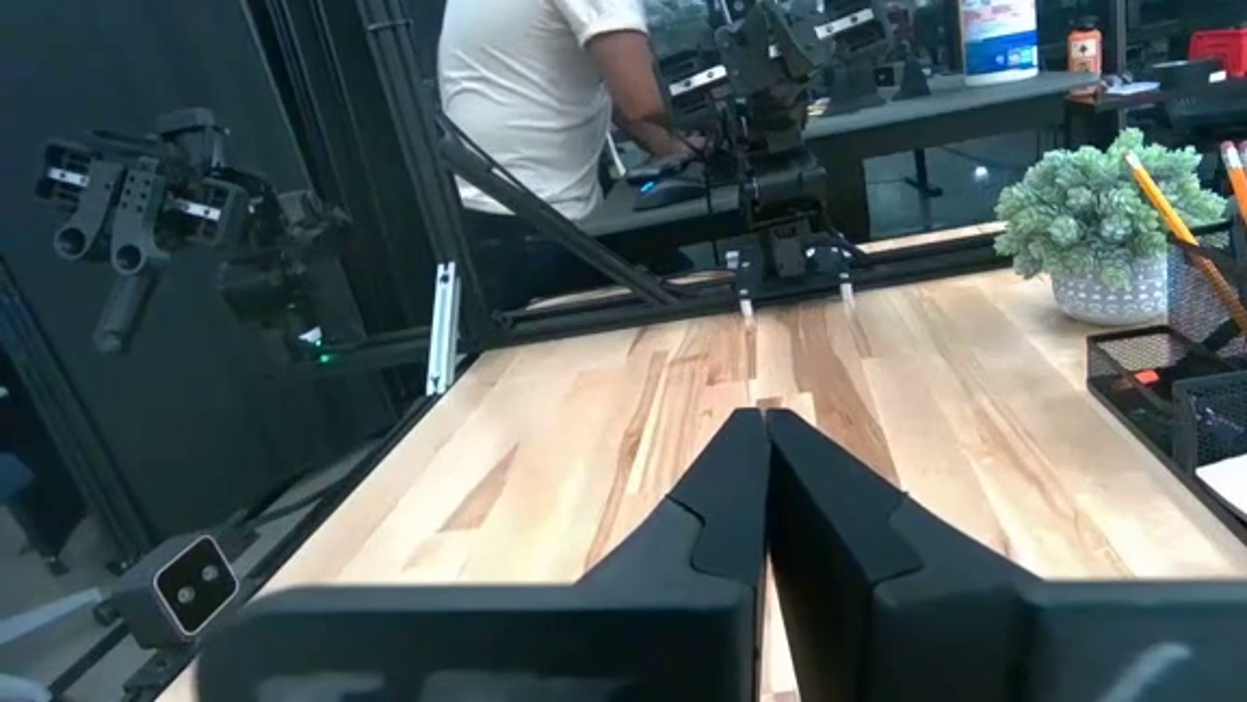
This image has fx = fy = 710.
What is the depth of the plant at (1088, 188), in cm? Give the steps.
Real size ≈ 10.2 cm
Edges: (1059, 150), (1141, 259)
Size in pixels = √((1141 − 1059)² + (259 − 150)²) = 136 px
Depth = focal length × real size ÷ size in pixels = 710 × 10.2 ÷ 136 = 53.2 cm
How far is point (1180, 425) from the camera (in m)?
0.36
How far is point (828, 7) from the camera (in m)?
0.55
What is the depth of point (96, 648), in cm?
169.6
